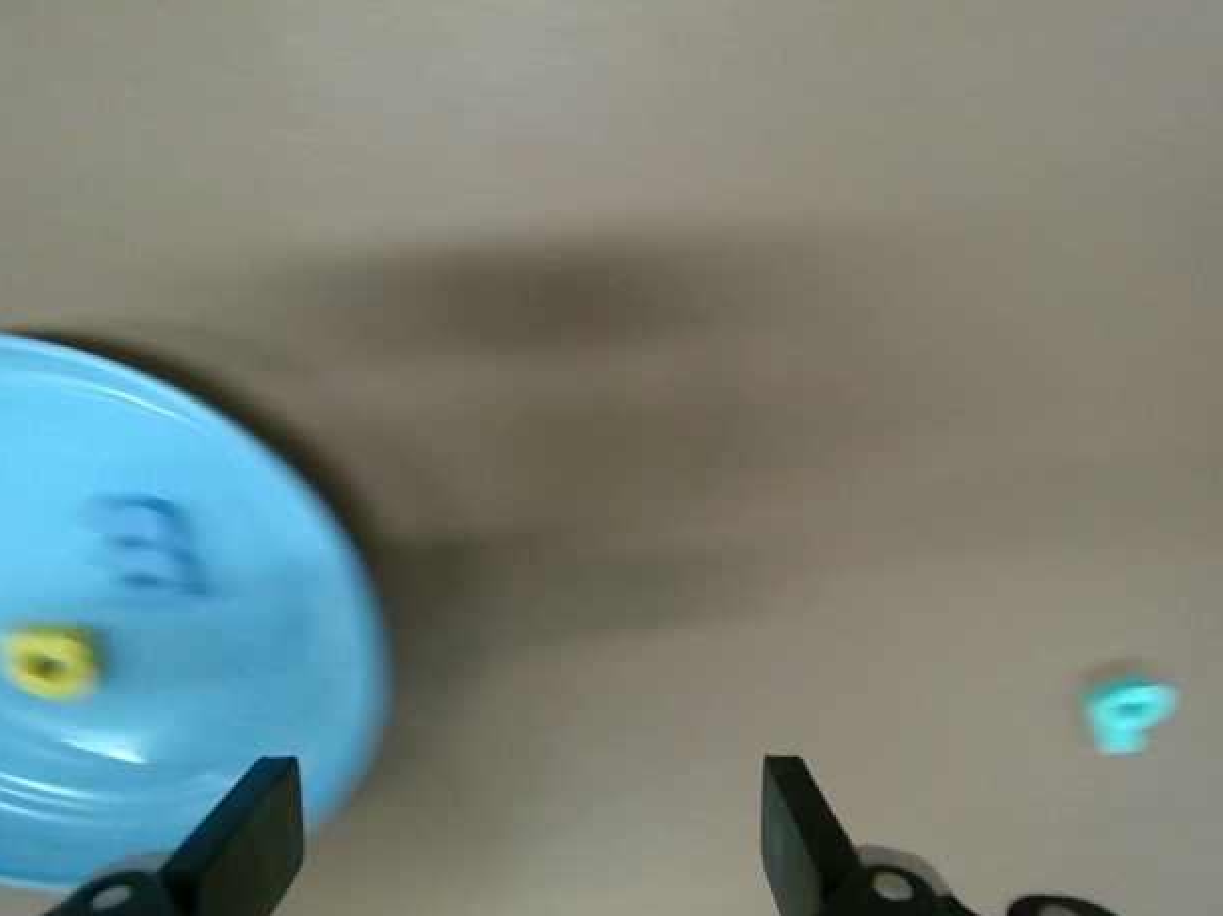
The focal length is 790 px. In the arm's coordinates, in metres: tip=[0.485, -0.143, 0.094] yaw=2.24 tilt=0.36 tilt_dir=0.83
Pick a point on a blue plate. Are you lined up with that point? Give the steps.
Blue plate: pixel (237, 588)
Where the gripper would land: (531, 532)
Gap right in the picture ≈ -0.095 m
Gap up in the picture ≈ -0.010 m
Picture right, in the arm's axes = (cos(yaw), sin(yaw)) = (cos(2.24), sin(2.24)) = (-0.620, 0.784)
Picture up, in the arm's axes = (-sin(yaw), cos(yaw)) = (-0.784, -0.620)
Move = gap right * picture right + gap up * picture up = -0.095 * (-0.620, 0.784) + (-0.010) * (-0.784, -0.620) = (0.067, -0.068) m
Goal = tip + move = (0.485, -0.143) + (0.067, -0.068) = (0.552, -0.211) m
Length of the move = sqrt(0.067^2 + (-0.068)^2) = 0.095 m
Lined up (within 0.02 m)? 0.095 >= 0.02, so no
